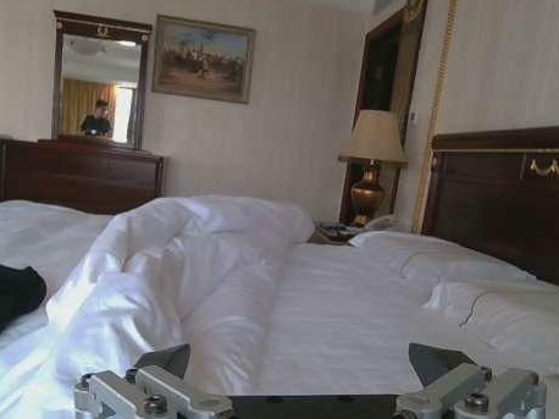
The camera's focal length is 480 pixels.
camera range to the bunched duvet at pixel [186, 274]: 0.86m
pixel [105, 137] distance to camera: 3.96m
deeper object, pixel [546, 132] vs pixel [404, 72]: pixel [404, 72]
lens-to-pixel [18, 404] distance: 0.40m
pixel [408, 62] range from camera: 3.18m
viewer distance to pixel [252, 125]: 4.15m
